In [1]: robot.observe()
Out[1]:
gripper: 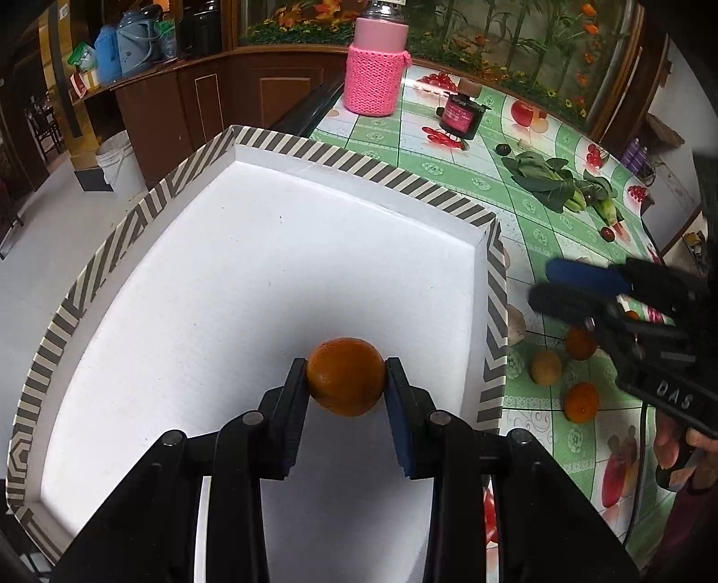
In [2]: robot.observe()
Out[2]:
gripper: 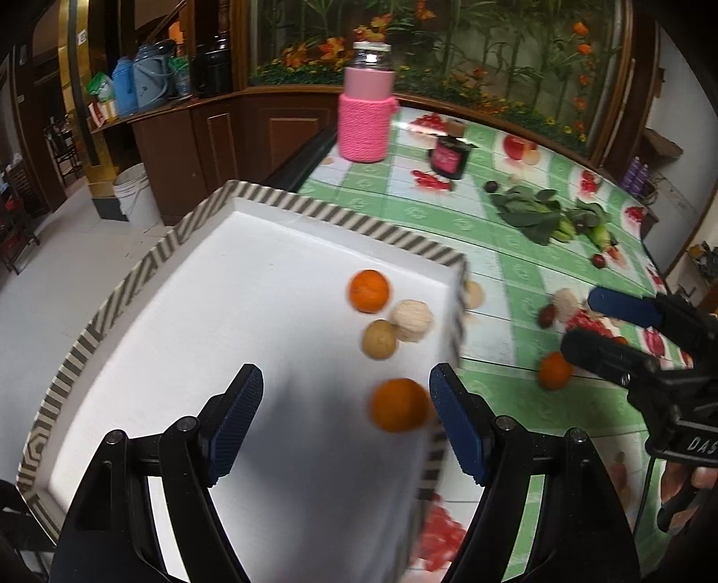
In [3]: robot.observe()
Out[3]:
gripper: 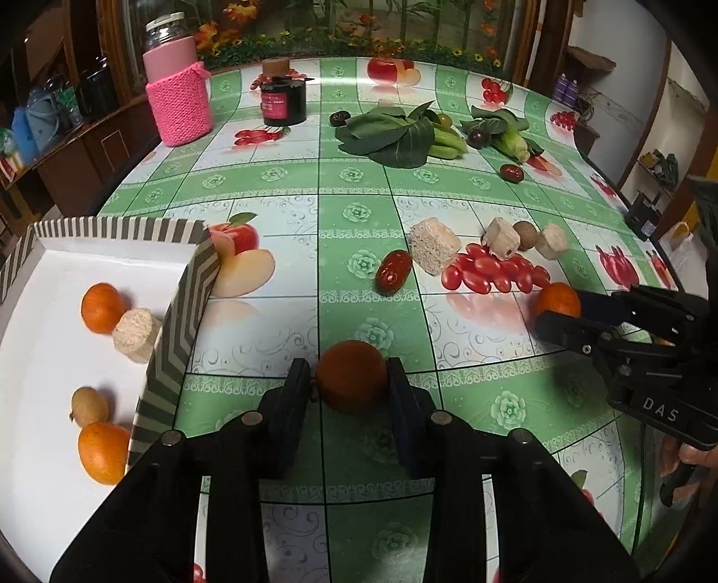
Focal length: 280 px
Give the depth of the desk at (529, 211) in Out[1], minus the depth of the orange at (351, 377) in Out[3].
0.156 meters
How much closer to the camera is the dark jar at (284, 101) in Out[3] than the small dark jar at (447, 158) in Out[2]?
0.093 meters
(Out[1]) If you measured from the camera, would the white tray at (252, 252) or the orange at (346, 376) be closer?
The orange
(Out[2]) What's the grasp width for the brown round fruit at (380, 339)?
0.024 meters
